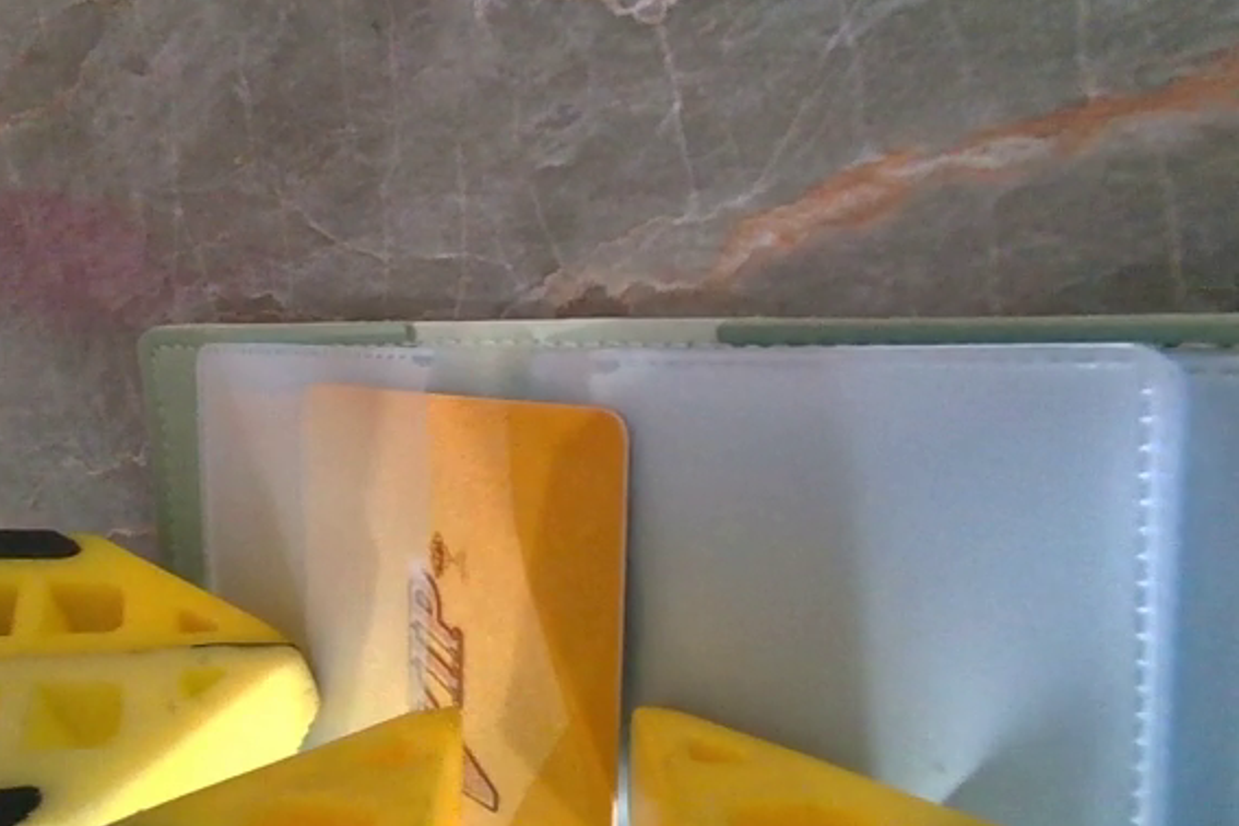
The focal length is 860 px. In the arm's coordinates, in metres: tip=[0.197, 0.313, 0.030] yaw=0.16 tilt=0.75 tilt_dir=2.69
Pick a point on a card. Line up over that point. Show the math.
Card: pixel (499, 545)
Going straight down, the gripper lands at: (566, 740)
Gap right in the picture ≈ -0.009 m
Gap up in the picture ≈ 0.022 m
Picture right, in the arm's axes = (cos(yaw), sin(yaw)) = (cos(0.16), sin(0.16)) = (0.987, 0.159)
Picture up, in the arm's axes = (-sin(yaw), cos(yaw)) = (-0.159, 0.987)
Move = gap right × picture right + gap up × picture up = -0.009 × (0.987, 0.159) + 0.022 × (-0.159, 0.987) = (-0.012, 0.020) m
Target = tip + move = (0.197, 0.313) + (-0.012, 0.020) = (0.185, 0.333) m
Length of the move = √((-0.012)² + 0.020²) = 0.023 m
Lined up before the move (within 0.02 m)? 0.023 ≥ 0.02, so no
